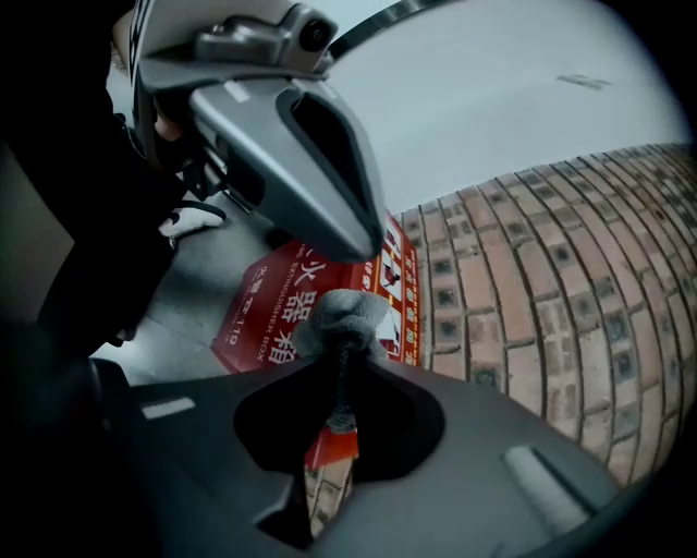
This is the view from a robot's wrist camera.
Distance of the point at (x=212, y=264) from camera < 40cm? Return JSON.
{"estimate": false}

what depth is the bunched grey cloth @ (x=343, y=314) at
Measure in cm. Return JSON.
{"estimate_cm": 12.2}

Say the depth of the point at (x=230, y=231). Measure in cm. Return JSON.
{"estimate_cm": 59.4}

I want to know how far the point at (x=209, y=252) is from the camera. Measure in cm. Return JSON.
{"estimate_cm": 51.7}

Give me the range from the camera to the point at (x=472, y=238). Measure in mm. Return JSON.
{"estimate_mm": 307}

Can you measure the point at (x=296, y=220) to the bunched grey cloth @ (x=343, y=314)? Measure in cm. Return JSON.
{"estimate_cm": 8.0}

